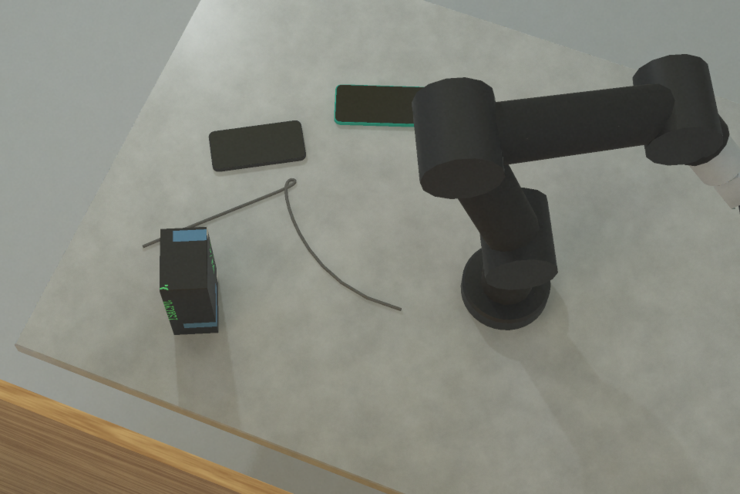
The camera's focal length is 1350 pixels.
i need the depth for the box seen at x=189, y=280

1.83 metres

Camera-to-phone seen at x=257, y=146 range?

2.10 metres

How far away does the surface at x=724, y=33 sit from the point where this was shot?

3.03 metres

